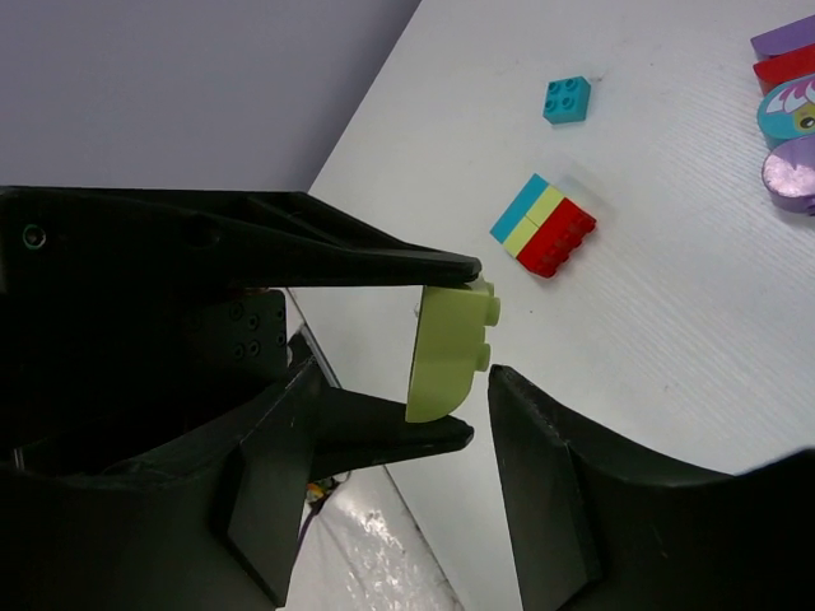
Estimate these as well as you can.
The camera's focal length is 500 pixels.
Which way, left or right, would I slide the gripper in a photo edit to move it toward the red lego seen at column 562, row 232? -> Right
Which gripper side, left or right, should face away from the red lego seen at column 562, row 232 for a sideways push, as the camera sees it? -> Left
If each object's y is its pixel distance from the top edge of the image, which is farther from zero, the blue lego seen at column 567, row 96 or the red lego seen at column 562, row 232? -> The red lego
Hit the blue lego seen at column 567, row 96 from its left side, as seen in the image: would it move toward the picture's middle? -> No
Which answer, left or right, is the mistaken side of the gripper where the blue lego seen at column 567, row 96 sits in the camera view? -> Left
